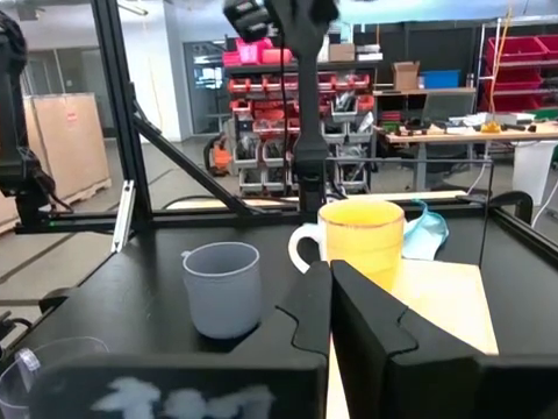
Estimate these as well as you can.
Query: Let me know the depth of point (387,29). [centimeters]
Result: 379.1
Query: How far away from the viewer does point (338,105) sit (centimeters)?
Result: 208.5
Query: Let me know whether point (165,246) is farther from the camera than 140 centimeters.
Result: no
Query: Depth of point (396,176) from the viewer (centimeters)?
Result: 330.2
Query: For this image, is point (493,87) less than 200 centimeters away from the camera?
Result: no
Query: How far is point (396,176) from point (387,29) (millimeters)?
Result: 1605
